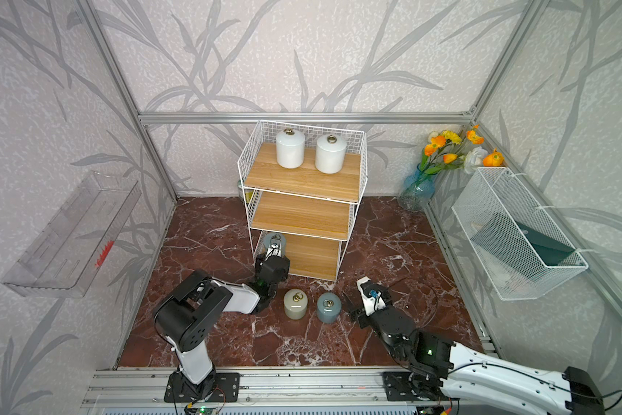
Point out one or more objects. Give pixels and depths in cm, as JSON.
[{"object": "green book in basket", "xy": [520, 241], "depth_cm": 64.3}, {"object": "blue glass vase", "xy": [418, 191], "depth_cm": 111.0}, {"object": "orange and white flowers", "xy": [445, 150], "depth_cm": 103.8}]
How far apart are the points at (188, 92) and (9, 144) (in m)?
0.51
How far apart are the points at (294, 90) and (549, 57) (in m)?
0.70
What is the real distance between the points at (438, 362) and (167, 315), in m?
0.55
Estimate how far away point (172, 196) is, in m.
1.23
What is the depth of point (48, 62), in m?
0.63
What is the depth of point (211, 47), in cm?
81.0
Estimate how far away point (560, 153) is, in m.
0.68
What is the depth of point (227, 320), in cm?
87.4
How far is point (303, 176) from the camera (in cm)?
70.9
